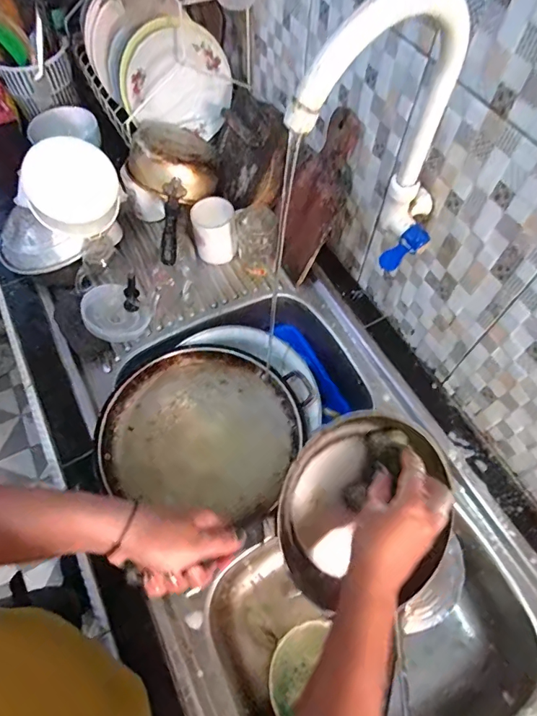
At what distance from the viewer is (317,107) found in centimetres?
31.4

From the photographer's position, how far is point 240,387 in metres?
0.74

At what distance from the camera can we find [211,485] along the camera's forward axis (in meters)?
0.68

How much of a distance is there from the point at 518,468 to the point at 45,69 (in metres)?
1.24

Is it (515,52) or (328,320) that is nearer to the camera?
(515,52)

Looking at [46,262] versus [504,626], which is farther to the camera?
[46,262]

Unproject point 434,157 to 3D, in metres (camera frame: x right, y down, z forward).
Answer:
(0.208, -0.251, 0.541)

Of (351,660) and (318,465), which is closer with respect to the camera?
(351,660)

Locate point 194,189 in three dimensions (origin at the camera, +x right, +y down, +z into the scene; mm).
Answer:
(-140, -319, 817)

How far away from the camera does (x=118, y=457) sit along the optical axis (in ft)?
2.16

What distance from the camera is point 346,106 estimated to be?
64.5cm

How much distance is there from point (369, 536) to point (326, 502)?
0.09 metres

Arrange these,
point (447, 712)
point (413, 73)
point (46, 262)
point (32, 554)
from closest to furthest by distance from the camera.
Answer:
point (32, 554) < point (413, 73) < point (447, 712) < point (46, 262)

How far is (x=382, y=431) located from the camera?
541 mm

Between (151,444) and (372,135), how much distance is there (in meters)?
0.58

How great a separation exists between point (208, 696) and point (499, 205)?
26.85 inches

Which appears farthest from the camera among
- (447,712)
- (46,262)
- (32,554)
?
(46,262)

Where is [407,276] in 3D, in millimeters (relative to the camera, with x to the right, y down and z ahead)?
(224, -132, 695)

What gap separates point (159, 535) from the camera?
0.38 meters

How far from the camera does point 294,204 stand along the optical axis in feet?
2.53

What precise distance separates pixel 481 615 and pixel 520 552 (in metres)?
0.17

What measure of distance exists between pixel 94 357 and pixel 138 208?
344 millimetres

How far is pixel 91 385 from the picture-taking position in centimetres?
76.5
